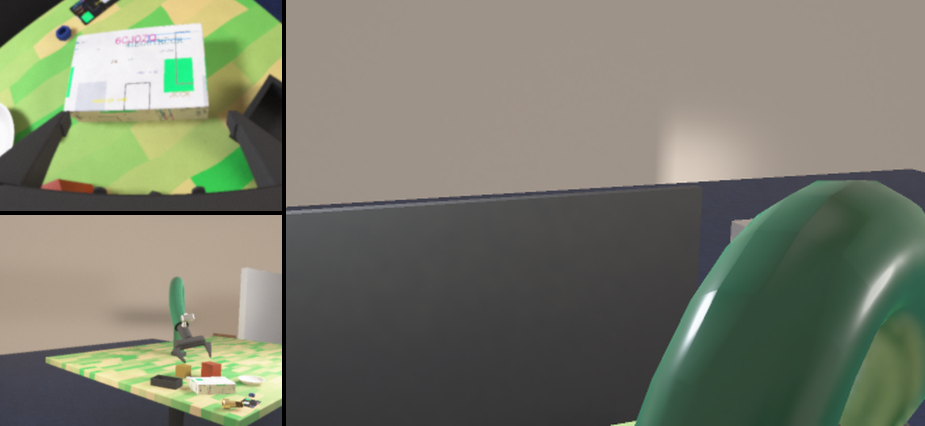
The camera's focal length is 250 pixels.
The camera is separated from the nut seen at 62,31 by 0.32 meters.
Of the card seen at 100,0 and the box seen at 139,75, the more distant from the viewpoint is the card.
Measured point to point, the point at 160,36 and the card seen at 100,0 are 0.14 meters apart.
